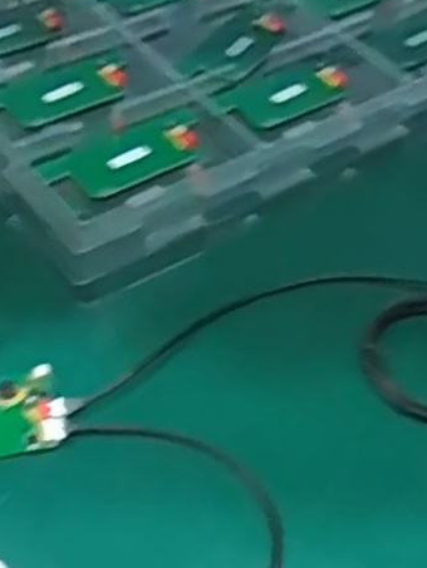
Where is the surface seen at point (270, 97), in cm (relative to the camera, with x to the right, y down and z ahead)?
(4.8, -15.2, 72.1)

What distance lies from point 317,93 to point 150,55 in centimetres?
15.1

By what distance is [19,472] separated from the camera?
0.498 meters

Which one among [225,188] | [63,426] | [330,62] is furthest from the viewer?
[330,62]

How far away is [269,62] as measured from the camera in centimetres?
74.5

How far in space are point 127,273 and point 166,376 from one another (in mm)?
92

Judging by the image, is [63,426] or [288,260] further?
[288,260]

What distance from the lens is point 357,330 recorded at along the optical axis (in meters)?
0.575

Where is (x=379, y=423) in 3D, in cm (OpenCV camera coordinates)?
(10.6, 8.9, 53.1)

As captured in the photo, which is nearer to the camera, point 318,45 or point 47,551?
point 47,551

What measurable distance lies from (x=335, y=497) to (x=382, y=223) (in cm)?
34.9

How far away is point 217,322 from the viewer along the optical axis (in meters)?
0.577

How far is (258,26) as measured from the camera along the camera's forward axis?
775 millimetres

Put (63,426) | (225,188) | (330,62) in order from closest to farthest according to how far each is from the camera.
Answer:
(63,426), (225,188), (330,62)

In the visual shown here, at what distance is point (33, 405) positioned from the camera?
0.519m

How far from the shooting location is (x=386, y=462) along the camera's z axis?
1.686ft

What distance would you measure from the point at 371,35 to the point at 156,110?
0.217 metres

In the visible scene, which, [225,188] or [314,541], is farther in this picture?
[225,188]

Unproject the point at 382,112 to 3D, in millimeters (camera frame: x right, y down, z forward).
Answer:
(135, -135, 692)

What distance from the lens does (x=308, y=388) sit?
0.547m

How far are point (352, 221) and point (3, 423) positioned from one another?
15.61 inches

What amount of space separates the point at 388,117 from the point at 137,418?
33.5 centimetres

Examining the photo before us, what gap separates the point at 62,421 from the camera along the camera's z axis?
514 millimetres
